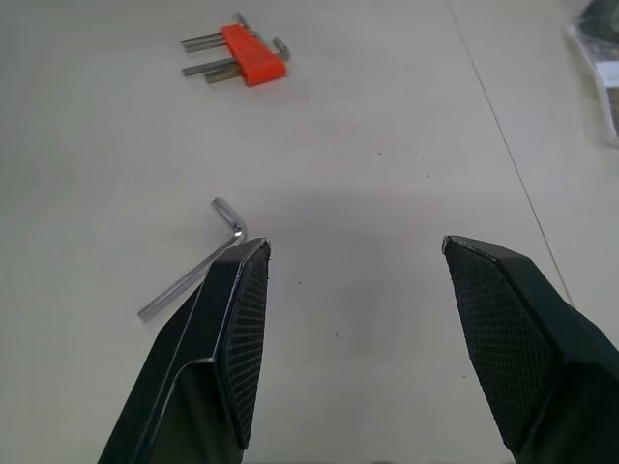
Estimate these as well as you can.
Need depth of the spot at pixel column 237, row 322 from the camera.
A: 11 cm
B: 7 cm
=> B
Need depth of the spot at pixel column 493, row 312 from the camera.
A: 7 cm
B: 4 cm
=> A
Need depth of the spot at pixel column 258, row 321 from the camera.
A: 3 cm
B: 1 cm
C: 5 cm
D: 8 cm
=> D
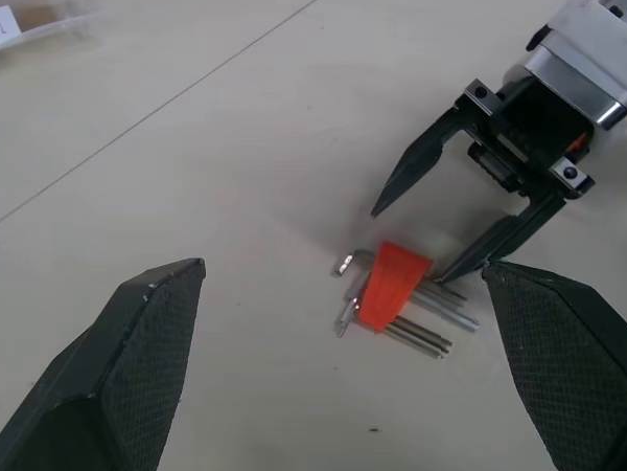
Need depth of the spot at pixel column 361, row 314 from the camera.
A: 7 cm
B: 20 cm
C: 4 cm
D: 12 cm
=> B
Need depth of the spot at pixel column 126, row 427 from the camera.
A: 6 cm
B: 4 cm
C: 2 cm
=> A
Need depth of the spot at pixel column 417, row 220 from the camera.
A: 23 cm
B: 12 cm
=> A
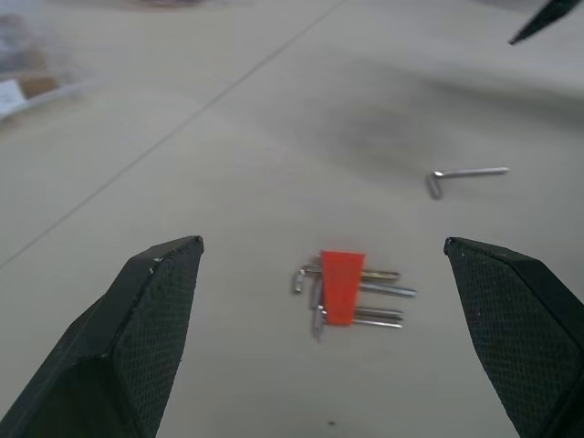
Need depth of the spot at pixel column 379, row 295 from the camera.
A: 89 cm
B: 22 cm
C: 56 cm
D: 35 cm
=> B
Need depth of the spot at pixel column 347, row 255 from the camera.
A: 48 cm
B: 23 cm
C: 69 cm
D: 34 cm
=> B
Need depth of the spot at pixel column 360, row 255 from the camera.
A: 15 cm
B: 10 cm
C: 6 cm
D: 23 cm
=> D
